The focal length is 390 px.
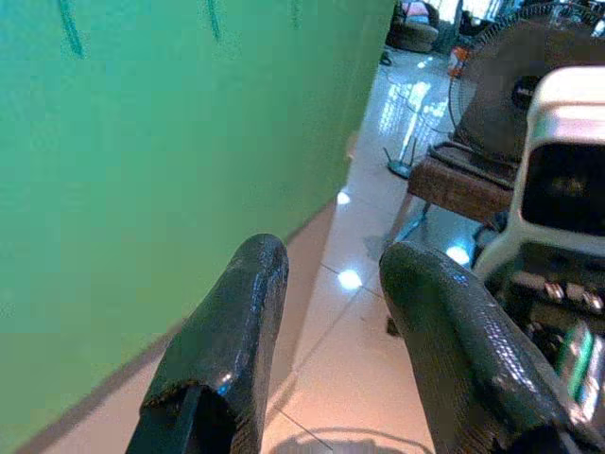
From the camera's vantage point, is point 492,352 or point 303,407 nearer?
point 492,352

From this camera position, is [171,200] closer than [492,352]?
No

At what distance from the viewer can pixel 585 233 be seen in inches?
5.08

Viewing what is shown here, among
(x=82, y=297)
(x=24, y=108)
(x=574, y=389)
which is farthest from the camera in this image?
(x=82, y=297)

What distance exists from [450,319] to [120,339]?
29.9cm

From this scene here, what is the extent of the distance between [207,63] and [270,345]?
235 mm

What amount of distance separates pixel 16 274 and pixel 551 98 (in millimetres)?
257

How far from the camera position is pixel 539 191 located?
12.7cm

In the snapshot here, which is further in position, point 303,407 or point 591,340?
point 303,407

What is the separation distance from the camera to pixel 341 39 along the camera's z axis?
0.41 meters

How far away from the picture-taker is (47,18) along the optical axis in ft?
0.56

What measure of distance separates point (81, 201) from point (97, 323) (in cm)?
9.8

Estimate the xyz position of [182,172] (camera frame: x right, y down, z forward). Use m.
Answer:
(-0.089, -0.046, 0.285)

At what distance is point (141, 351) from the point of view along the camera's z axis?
339mm

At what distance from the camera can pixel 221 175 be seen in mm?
329

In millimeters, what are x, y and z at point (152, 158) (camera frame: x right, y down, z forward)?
(-100, -51, 254)

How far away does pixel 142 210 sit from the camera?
265 millimetres

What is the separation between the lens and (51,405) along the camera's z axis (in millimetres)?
269

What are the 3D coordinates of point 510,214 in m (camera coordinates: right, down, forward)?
(0.076, -0.008, 0.140)

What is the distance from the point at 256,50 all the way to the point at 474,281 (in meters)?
0.28

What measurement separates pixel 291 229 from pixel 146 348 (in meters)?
0.24

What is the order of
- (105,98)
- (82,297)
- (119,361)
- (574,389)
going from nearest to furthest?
(574,389) < (105,98) < (82,297) < (119,361)

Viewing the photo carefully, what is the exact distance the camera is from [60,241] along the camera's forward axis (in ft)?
0.72
